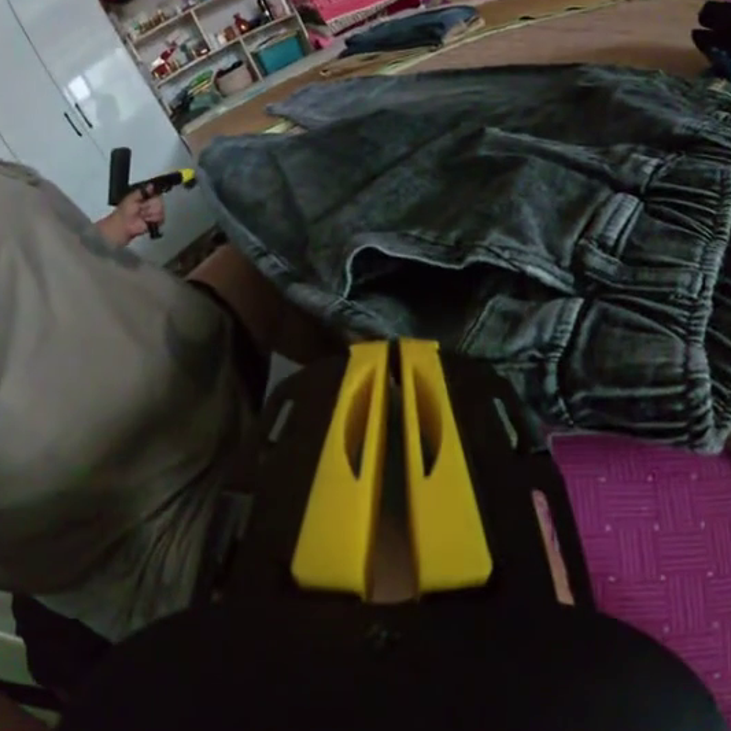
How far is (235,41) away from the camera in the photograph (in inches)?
83.27

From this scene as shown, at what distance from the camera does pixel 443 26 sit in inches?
28.98

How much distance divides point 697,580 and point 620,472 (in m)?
0.06

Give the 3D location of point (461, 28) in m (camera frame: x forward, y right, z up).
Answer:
(0.766, 0.233, 0.883)

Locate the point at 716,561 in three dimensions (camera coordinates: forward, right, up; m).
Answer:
(0.110, 0.145, -0.086)

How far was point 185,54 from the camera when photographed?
2.10 meters

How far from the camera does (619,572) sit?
129 mm

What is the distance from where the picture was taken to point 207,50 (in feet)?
6.97

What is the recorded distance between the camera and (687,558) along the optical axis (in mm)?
117

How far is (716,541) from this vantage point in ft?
0.38

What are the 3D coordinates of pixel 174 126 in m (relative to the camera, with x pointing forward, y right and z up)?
(2.103, -1.285, 1.526)

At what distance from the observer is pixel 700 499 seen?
0.13 metres

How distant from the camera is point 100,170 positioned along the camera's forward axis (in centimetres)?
195.9
